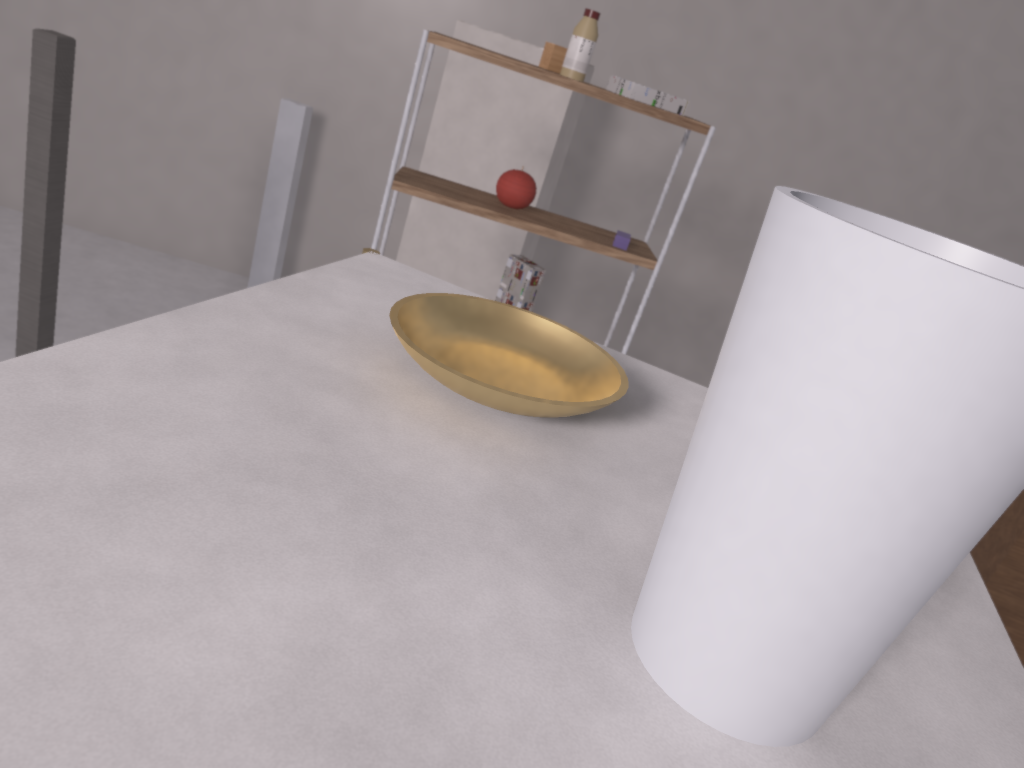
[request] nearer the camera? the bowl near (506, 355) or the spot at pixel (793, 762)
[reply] The spot at pixel (793, 762)
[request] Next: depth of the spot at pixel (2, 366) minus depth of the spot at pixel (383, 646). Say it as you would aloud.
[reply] Five centimetres
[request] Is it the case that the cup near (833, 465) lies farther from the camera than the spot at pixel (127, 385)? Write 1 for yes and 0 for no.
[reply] 0
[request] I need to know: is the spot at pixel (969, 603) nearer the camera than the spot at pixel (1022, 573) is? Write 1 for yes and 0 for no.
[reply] 1
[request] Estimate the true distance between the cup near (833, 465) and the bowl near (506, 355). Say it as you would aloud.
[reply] Nineteen centimetres
